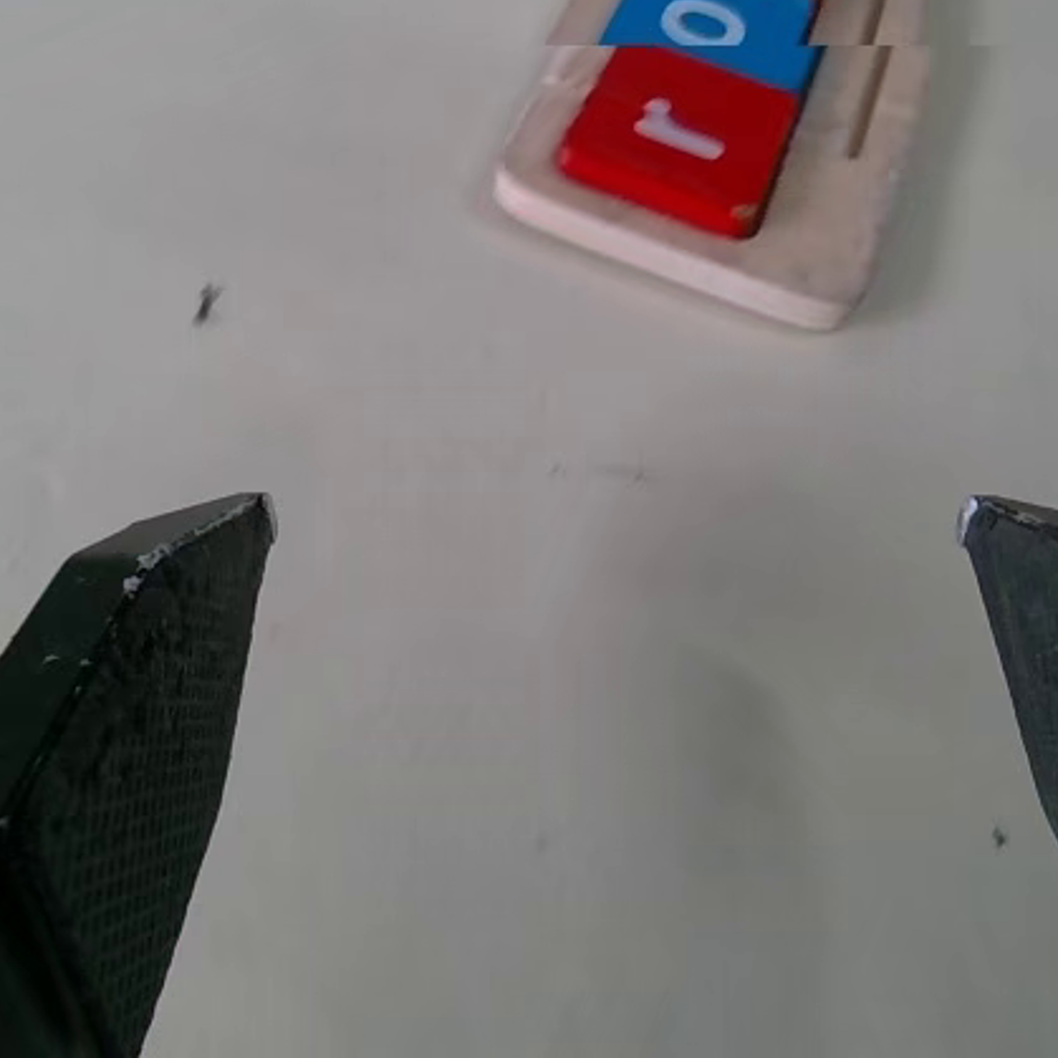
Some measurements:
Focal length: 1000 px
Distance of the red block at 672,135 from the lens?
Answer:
I'd estimate 15.6 cm.
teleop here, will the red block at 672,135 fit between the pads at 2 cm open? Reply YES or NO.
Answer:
NO
